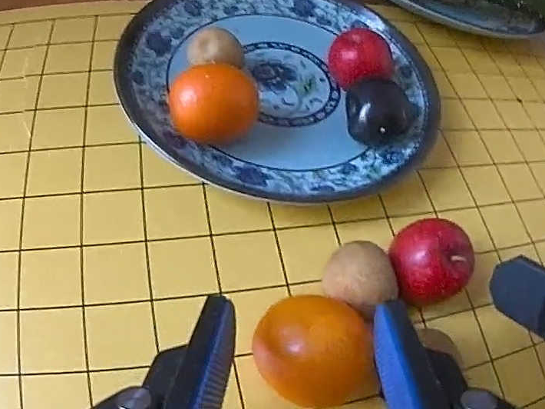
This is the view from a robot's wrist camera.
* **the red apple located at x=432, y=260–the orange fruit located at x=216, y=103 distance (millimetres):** 91
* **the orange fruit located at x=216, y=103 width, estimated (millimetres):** 33
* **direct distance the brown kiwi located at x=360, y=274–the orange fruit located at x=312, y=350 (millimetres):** 33
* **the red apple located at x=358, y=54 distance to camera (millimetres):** 196
